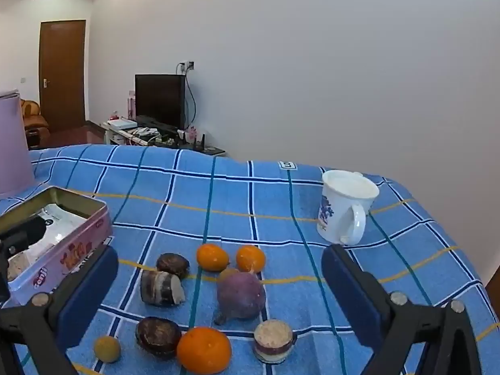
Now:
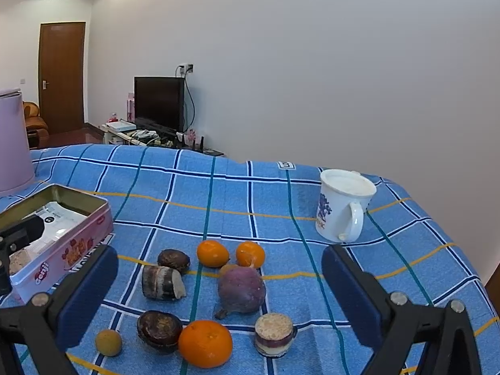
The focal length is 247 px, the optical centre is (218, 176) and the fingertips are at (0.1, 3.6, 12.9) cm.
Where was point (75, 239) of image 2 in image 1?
[73, 243]
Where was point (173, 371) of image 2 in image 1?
out of view
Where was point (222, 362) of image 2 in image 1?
[221, 369]
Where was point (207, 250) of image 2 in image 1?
[206, 254]
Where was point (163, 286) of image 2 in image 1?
[161, 292]
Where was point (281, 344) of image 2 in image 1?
[280, 351]
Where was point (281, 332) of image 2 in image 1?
[280, 340]
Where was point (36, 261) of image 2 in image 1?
[34, 266]
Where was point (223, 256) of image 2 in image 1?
[223, 260]
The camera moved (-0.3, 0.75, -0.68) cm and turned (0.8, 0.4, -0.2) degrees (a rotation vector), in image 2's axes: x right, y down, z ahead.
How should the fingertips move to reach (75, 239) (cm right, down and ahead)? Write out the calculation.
In image 1: (73, 243)
Lens distortion: too large to triangulate
Depth by eye: about 27.1 cm
Right of the camera: about -18.4 cm
Down from the camera: about 8.0 cm
Offset = (right, down, depth) - fingertips = (-18.4, 8.0, 27.1) - (0.1, 3.6, 12.9) = (-18.5, 4.4, 14.2) cm
Between the fingers? no
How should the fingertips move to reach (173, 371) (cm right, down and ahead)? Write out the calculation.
In image 1: out of view, so can't triangulate
Depth by eye: about 16.3 cm
Right of the camera: about -3.9 cm
Down from the camera: about 17.1 cm
Offset = (right, down, depth) - fingertips = (-3.9, 17.1, 16.3) - (0.1, 3.6, 12.9) = (-4.0, 13.5, 3.4) cm
Between the fingers? no
